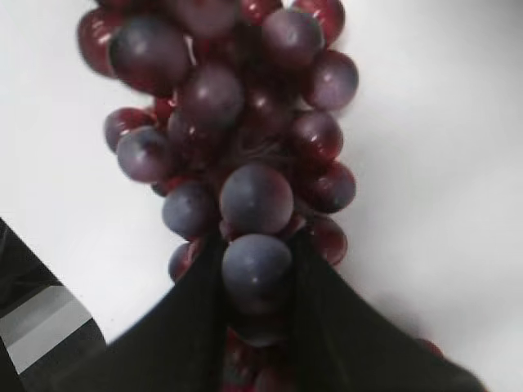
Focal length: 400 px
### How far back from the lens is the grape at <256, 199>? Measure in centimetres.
I'd estimate 10.3 centimetres.

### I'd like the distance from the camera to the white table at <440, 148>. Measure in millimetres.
About 154 millimetres from the camera.

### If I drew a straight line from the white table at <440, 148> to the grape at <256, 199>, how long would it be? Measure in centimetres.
I'd say 8.8 centimetres.

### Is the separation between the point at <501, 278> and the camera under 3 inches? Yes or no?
No

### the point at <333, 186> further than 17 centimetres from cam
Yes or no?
No

